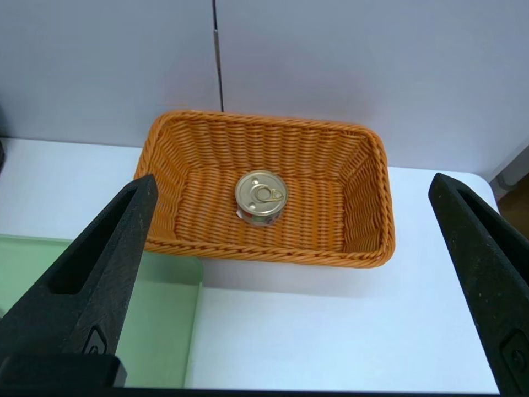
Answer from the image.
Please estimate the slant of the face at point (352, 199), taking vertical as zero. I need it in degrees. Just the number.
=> 20
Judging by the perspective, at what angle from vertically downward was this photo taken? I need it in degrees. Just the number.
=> 32
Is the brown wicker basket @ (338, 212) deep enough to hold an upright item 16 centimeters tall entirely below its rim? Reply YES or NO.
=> NO
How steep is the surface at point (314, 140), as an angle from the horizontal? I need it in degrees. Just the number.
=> 71
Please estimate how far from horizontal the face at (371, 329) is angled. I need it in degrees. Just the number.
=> 0
